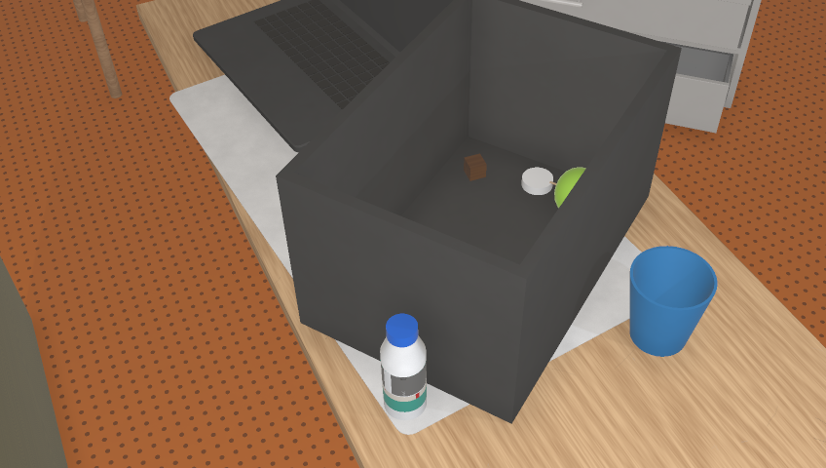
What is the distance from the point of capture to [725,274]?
1074 millimetres

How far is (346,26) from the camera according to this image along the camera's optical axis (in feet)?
4.644

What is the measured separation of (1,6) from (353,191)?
204.9 centimetres

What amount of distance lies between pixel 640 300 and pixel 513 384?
161 mm

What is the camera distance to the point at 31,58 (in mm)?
2457

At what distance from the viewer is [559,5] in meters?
2.204

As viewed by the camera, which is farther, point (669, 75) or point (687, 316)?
point (669, 75)

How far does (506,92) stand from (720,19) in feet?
3.716

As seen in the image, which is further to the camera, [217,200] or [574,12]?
[574,12]

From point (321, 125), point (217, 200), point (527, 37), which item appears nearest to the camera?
point (527, 37)

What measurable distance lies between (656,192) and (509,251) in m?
0.214

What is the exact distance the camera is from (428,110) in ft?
3.612

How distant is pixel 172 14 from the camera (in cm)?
147.2

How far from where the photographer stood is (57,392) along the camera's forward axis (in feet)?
5.646

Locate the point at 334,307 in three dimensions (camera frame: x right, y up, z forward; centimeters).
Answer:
(-8.2, -7.7, 97.6)

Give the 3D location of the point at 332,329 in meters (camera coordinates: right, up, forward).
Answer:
(-0.086, -0.102, 1.007)

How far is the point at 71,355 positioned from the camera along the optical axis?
177.9cm

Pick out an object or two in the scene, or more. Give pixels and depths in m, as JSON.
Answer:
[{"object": "cap", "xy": [537, 180], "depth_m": 1.166}, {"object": "laptop", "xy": [312, 55], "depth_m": 1.365}]
